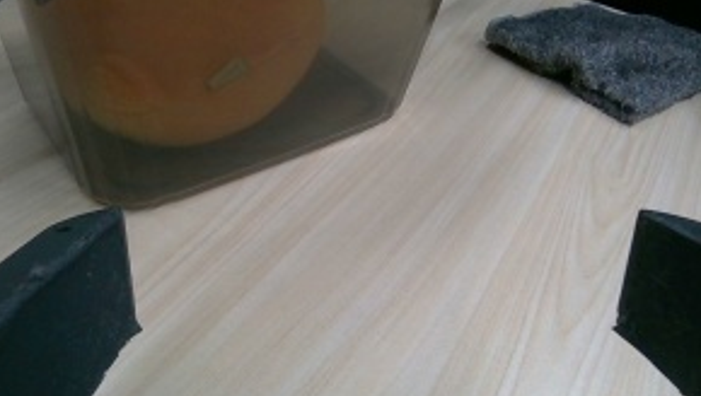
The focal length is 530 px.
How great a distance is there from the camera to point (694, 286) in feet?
0.266

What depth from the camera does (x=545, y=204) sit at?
292mm

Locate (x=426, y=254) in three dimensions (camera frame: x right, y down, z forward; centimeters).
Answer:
(3.6, 2.7, 25.0)

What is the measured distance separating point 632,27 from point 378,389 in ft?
1.346

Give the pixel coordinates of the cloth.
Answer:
[617,54]

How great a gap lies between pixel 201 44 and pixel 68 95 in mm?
53

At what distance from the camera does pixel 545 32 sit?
1.368ft

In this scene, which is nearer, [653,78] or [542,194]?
[542,194]

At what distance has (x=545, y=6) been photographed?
1.708 feet

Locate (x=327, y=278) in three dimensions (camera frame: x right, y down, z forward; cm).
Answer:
(-1.0, 3.5, 23.0)

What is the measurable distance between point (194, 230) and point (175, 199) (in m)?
0.021

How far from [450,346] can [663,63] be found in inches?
12.87

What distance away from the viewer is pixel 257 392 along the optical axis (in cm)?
18.7

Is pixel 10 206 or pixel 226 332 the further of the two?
pixel 10 206

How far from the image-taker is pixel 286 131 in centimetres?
26.6

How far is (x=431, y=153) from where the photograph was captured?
0.310 meters

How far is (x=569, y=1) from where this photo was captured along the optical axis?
54.7 cm

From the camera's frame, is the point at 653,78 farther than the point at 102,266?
Yes
